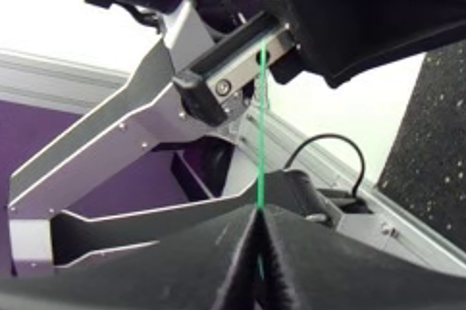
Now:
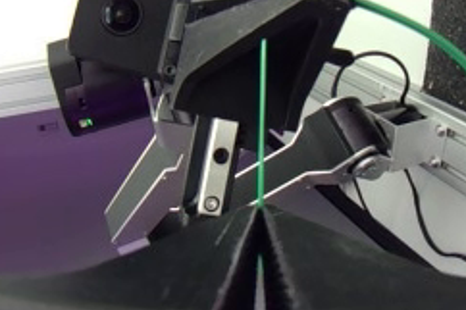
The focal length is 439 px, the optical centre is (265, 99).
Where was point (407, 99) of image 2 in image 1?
[358, 191]
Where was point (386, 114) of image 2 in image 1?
[334, 200]
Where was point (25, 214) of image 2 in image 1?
out of view
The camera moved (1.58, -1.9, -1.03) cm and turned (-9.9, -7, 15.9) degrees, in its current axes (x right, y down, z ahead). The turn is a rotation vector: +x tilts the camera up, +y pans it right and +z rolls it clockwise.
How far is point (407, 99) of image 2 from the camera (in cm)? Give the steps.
Match in image 1: (358, 191)
Lens distortion: too large to triangulate
Depth ~ 50.3 cm
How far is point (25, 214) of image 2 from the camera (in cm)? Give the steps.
Match in image 1: out of view, so can't triangulate
Depth ~ 182.1 cm
